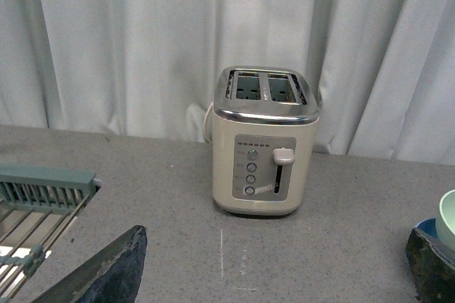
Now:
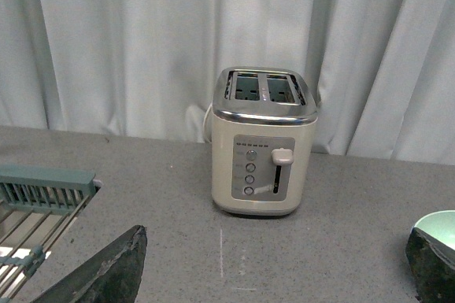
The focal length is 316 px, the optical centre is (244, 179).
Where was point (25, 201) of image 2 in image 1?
[25, 201]
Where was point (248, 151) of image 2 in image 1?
[249, 151]
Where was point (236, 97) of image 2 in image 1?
[237, 96]
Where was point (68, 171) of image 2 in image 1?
[68, 171]
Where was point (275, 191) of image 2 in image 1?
[276, 191]
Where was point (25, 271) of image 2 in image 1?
[25, 271]
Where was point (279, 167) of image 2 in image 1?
[280, 166]
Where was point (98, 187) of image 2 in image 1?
[98, 187]
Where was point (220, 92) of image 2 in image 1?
[221, 91]
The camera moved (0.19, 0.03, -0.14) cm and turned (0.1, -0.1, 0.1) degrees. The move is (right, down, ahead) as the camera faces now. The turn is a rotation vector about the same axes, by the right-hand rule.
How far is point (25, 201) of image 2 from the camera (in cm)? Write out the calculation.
In image 1: (25, 201)
Lens distortion: small
With the camera's turn undone = (25, 201) rotated by (-0.1, 0.1, -0.1) degrees = (26, 202)
Shift in x = 26 - 25 = 1 px, too small to triangulate
Depth by eye: about 61.7 cm
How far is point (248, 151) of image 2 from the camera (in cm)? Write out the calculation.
In image 1: (249, 151)
Lens distortion: small
With the camera's turn undone = (249, 151) rotated by (-0.1, 0.1, -0.1) degrees = (250, 152)
Shift in x = 250 - 248 = 2 px, too small to triangulate
Depth by eye: about 43.7 cm
